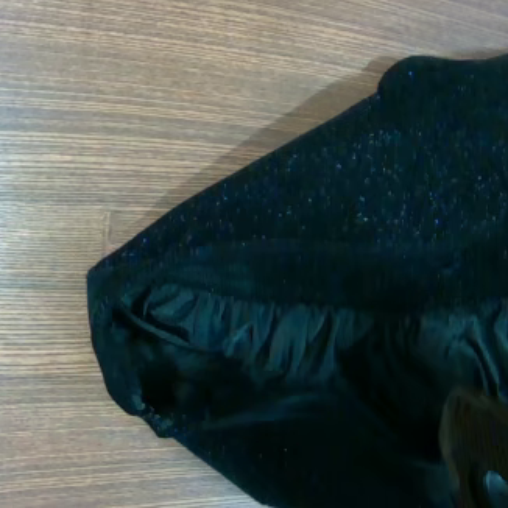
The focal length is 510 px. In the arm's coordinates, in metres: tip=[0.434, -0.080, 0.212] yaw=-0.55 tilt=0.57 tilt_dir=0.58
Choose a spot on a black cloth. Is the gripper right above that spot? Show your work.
Black cloth: pixel (415, 259)
Spot straight below the gripper: (111, 310)
Gap right in the picture ≈ 0.187 m
Gap up in the picture ≈ 0.026 m
Picture right, in the arm's axes = (cos(yaw), sin(yaw)) = (cos(-0.55), sin(-0.55)) = (0.853, -0.523)
Picture up, in the arm's axes = (-sin(yaw), cos(yaw)) = (0.523, 0.853)
Move = gap right × picture right + gap up × picture up = 0.187 × (0.853, -0.523) + 0.026 × (0.523, 0.853) = (0.173, -0.076) m
Goal = tip + move = (0.434, -0.080) + (0.173, -0.076) = (0.607, -0.156) m
Distance to move = √(0.173² + (-0.076)²) = 0.189 m
Lined up (within 0.02 m)? 0.189 ≥ 0.02, so no
